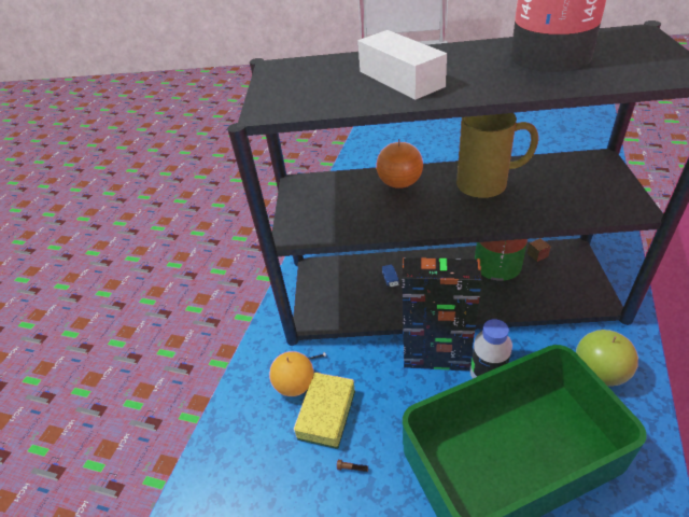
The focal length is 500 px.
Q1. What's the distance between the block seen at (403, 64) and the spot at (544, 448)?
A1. Approx. 47 centimeters.

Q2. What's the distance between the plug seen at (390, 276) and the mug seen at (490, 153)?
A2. Approx. 27 centimeters.

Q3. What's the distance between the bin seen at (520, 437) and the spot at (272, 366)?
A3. Approx. 33 centimeters.

